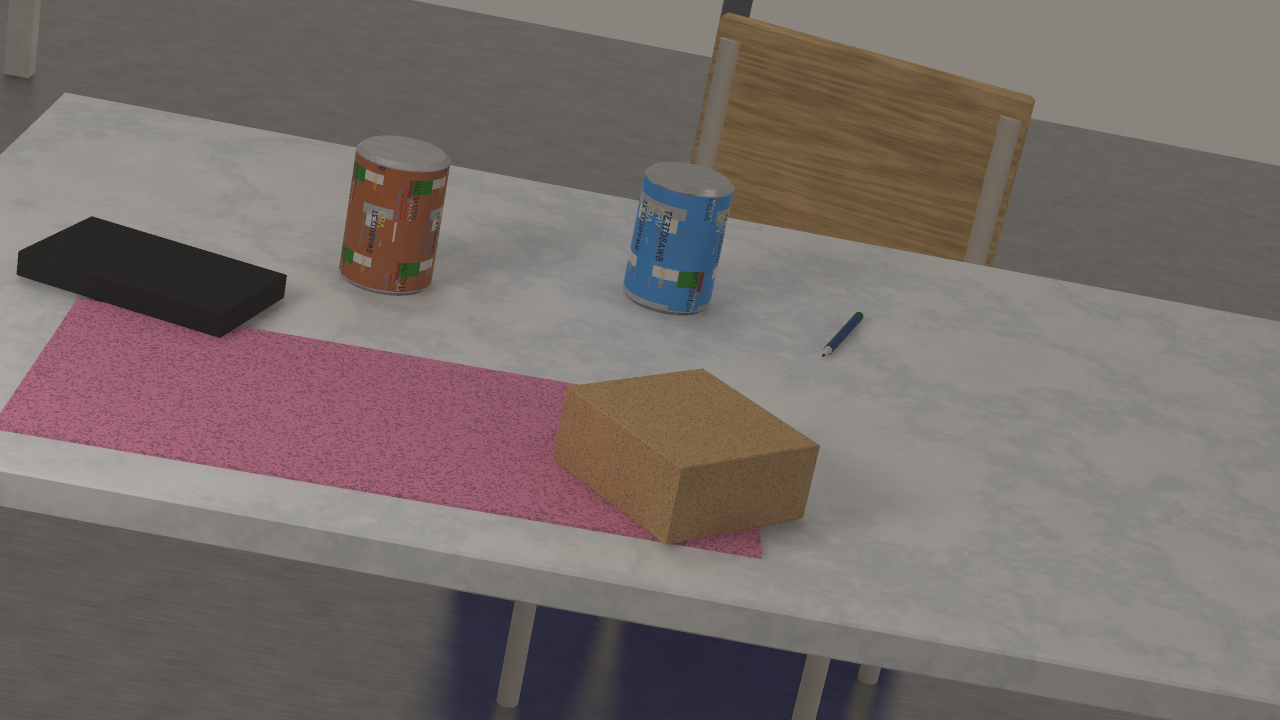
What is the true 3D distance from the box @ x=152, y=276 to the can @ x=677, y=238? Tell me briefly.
The estimated distance from the can @ x=677, y=238 to the box @ x=152, y=276 is 42 centimetres.
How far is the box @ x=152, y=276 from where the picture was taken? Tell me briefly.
The depth of the box @ x=152, y=276 is 166 centimetres.
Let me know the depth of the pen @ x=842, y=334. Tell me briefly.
The z-distance from the camera to the pen @ x=842, y=334 is 185 centimetres.
